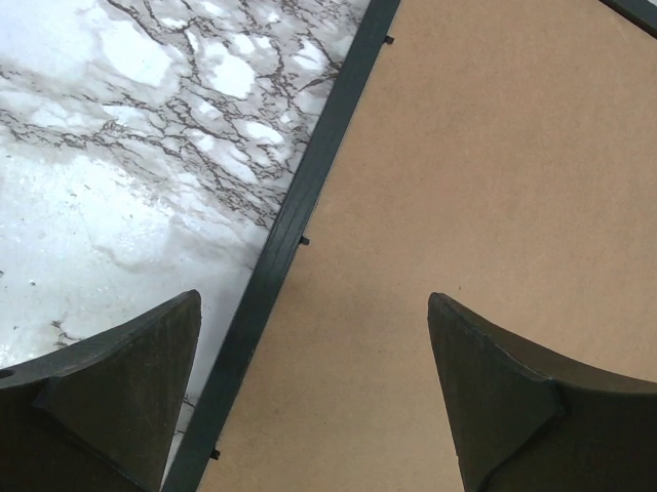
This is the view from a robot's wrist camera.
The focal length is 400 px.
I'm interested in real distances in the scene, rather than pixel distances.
Euclidean distance the spot at (350, 194) to the spot at (201, 402) - 130 mm.
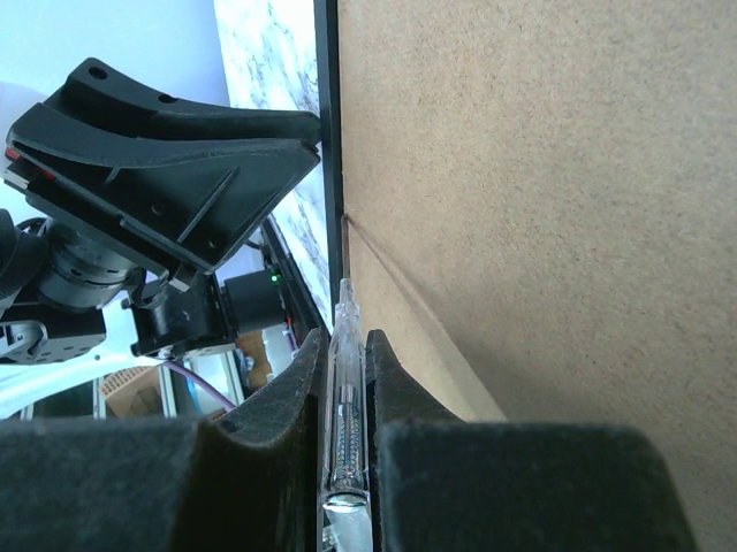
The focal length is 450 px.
Euclidean distance the spot at (628, 201) to the spot at (660, 296) - 17 mm.
